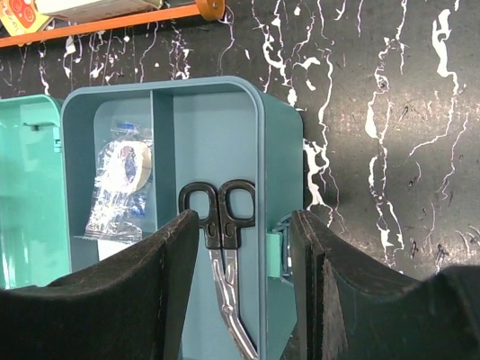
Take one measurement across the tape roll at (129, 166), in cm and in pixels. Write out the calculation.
Actual span ≈ 3.9 cm
Edges: (126, 193), (130, 140)
Span in pixels = sqrt((130 - 126)^2 + (193 - 140)^2) = 53 px
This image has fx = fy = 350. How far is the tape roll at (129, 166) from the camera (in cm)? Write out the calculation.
Distance from the camera = focal length * actual span / span in pixels = 350 * 3.9 / 53 = 25.8 cm
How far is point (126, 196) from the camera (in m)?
0.258
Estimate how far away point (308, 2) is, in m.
0.313
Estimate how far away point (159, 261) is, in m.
0.090
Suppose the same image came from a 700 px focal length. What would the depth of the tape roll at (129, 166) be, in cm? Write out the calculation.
Distance from the camera = focal length * actual span / span in pixels = 700 * 3.9 / 53 = 51.5 cm
